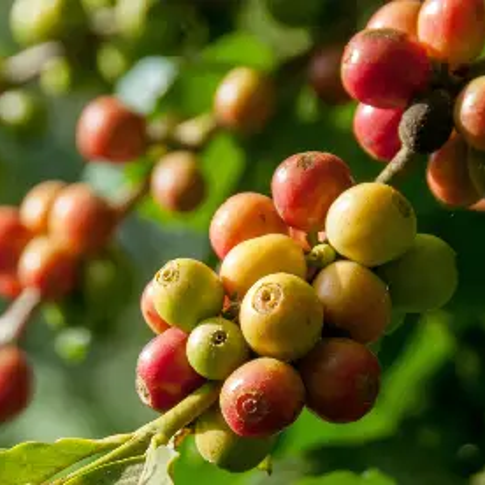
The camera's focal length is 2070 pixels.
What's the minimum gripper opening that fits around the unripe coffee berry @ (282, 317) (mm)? about 13 millimetres
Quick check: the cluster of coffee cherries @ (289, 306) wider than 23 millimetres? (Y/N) Y
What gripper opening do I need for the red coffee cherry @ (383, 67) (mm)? about 13 millimetres
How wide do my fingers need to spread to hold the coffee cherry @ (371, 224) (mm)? about 13 millimetres
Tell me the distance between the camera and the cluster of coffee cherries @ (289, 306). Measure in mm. about 314 millimetres
